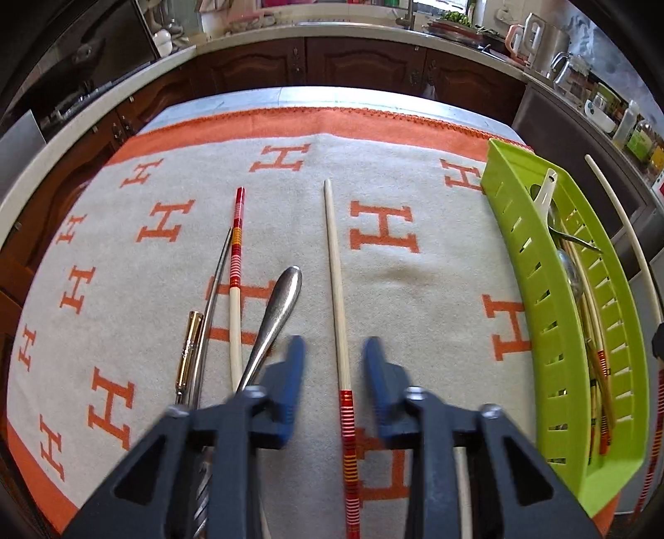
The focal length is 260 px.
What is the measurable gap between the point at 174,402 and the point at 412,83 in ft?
2.995

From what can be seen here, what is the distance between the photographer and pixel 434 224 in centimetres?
17.3

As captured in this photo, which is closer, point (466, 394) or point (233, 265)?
point (466, 394)

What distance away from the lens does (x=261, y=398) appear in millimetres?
74

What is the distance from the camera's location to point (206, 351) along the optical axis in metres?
0.124

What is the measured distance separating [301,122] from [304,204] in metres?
0.144

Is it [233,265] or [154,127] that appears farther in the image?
[154,127]

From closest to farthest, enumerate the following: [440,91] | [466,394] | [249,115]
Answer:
[466,394]
[249,115]
[440,91]

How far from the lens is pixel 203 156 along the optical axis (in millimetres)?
217

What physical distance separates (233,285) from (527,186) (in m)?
0.287

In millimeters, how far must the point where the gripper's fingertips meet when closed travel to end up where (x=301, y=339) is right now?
18

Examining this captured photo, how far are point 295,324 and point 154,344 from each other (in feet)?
0.295

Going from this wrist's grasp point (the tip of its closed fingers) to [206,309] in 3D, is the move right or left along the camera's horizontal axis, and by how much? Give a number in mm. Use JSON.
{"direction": "left", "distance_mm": 71}

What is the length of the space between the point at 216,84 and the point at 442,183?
0.827 m

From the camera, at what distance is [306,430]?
107 mm

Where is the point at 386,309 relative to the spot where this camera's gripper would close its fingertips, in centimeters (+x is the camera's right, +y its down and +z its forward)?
(3.1, -1.9, 0.9)

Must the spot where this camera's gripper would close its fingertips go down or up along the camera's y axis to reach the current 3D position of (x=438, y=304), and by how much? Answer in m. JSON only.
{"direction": "up", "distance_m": 0.021}

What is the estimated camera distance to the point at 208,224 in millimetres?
169

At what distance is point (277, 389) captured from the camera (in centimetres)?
7.8

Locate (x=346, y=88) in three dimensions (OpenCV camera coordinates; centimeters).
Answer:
(2.5, -31.4, 32.8)

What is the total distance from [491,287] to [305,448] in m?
0.148

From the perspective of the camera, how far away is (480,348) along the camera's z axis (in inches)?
5.01

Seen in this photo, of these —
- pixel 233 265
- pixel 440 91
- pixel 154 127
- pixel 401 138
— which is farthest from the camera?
pixel 440 91

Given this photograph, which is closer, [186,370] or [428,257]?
[186,370]

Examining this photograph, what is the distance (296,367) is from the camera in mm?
96

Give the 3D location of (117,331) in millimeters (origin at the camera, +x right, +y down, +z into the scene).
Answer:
(-144, 34, 126)

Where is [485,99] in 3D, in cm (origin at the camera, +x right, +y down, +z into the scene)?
(53.3, -62.9, 58.9)
